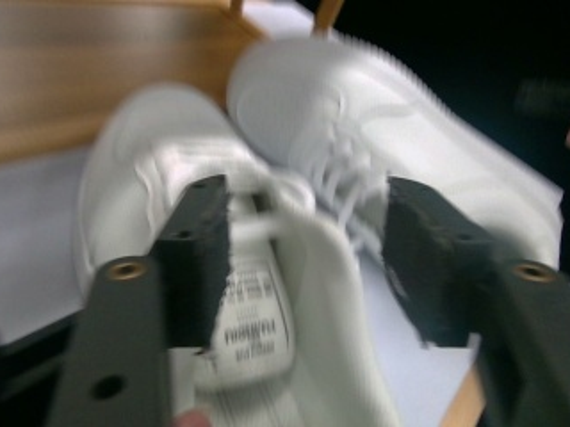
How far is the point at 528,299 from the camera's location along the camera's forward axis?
6.5cm

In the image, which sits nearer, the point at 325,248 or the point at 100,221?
the point at 325,248

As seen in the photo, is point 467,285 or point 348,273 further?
point 348,273

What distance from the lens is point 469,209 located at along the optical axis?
234 millimetres

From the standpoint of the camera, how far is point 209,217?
0.088 m

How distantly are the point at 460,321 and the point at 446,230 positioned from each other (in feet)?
0.065

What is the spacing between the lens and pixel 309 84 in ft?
0.861

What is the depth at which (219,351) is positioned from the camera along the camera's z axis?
0.478 ft

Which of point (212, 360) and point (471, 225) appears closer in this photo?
point (471, 225)

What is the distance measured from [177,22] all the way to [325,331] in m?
0.412

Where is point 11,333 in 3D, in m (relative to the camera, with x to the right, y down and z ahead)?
(-0.123, 0.054, 0.172)

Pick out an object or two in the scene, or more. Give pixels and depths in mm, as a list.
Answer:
- white tongue label [252,331]: 152 mm

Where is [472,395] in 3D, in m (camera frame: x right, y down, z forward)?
(0.117, 0.114, 0.239)

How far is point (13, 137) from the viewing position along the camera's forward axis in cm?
23.8

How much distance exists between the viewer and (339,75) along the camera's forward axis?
0.853 feet

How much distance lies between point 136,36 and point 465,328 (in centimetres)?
40.3

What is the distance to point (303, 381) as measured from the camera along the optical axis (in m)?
0.164

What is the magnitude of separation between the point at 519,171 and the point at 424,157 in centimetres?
8.6
